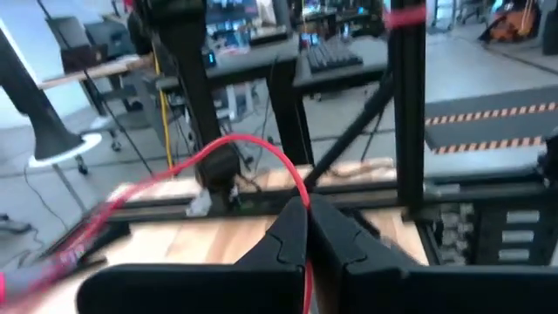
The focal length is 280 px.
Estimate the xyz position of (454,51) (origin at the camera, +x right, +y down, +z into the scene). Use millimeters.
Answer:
(2682, -1683, 4329)

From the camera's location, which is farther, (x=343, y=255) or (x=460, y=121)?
(x=460, y=121)

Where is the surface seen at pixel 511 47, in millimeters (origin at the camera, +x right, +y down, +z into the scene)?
(3165, -1545, 3844)

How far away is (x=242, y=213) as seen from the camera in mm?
580

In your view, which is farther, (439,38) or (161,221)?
(439,38)

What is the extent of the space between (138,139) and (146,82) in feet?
4.624

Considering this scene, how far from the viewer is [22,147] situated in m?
3.826

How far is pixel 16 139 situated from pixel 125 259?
509.2 cm

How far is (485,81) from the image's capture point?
9.778 feet

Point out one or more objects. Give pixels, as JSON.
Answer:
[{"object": "red cord", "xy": [269, 145]}]

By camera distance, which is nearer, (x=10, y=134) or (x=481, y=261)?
(x=481, y=261)

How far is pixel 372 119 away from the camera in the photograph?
0.446 m

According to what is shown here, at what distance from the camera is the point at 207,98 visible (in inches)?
18.41

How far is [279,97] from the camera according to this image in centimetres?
90.5

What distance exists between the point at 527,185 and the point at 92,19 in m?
4.470

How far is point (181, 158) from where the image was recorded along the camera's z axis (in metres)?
2.812

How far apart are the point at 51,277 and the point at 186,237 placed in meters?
0.255

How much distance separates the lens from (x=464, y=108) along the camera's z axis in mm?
2506
